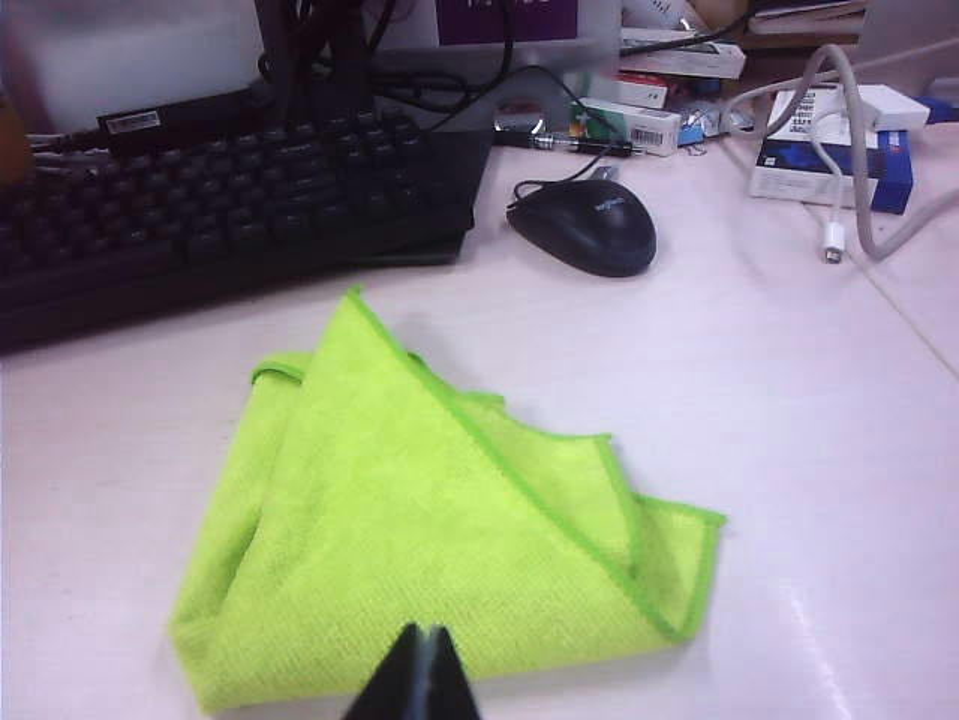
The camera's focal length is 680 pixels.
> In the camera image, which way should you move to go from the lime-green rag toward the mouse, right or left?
right
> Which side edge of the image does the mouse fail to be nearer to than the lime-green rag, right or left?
left
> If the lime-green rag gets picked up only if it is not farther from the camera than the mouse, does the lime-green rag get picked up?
yes
